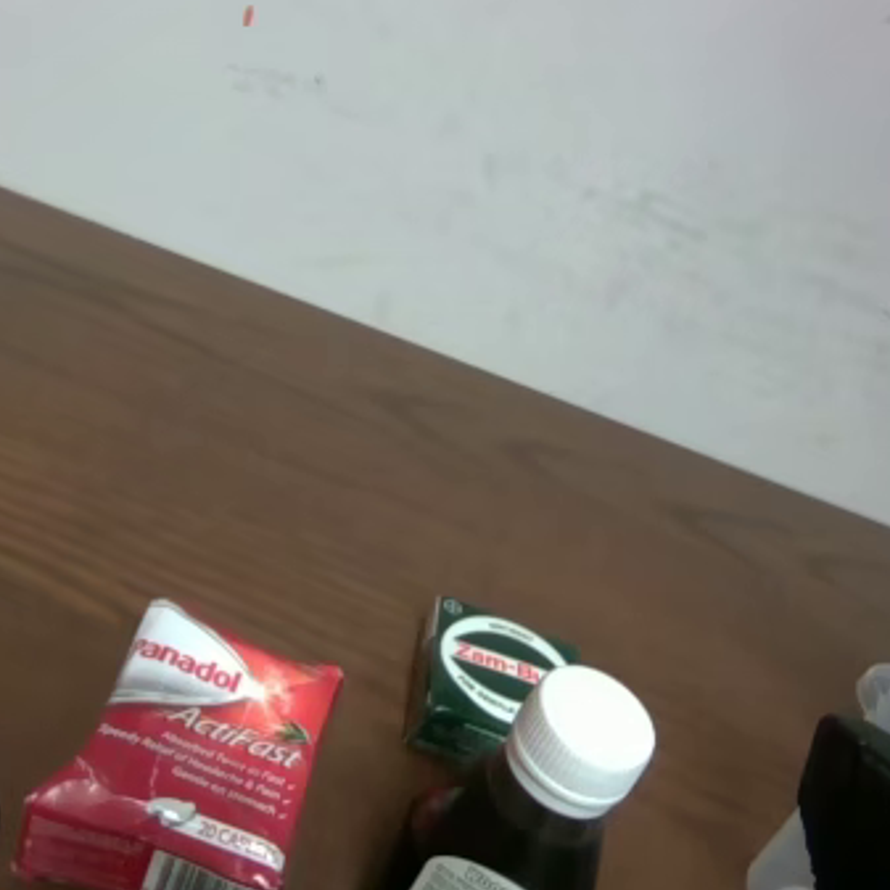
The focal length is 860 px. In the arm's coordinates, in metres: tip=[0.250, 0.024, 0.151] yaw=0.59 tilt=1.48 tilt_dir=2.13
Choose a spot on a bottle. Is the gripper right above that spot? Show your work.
Bottle: at (503, 841)
Where the gripper would land: below the picture
Gap right in the picture ≈ 0.065 m
Gap up in the picture ≈ 0.063 m
Picture right, in the arm's axes = (cos(yaw), sin(yaw)) = (cos(0.59), sin(0.59)) = (0.831, 0.556)
Picture up, in the arm's axes = (-sin(yaw), cos(yaw)) = (-0.556, 0.831)
Move = gap right · picture right + gap up · picture up = 0.065 · (0.831, 0.556) + 0.063 · (-0.556, 0.831) = (0.019, 0.088) m
Goal = tip + move = (0.250, 0.024) + (0.019, 0.088) = (0.269, 0.112) m
Length of the move = √(0.019² + 0.088²) = 0.090 m
Lined up (within 0.02 m)? 0.090 ≥ 0.02, so no
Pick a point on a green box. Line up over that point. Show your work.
Green box: at (484, 656)
Where the gripper would land: below the picture
Gap right in the picture ≈ 0.094 m
Gap up in the picture ≈ 0.181 m
Picture right, in the arm's axes = (cos(yaw), sin(yaw)) = (cos(0.59), sin(0.59)) = (0.831, 0.556)
Picture up, in the arm's axes = (-sin(yaw), cos(yaw)) = (-0.556, 0.831)
Move = gap right · picture right + gap up · picture up = 0.094 · (0.831, 0.556) + 0.181 · (-0.556, 0.831) = (-0.023, 0.203) m
Goal = tip + move = (0.250, 0.024) + (-0.023, 0.203) = (0.227, 0.227) m
Length of the move = √((-0.023)² + 0.203²) = 0.204 m
Already lined up (within 0.02 m)? 0.204 ≥ 0.02, so no
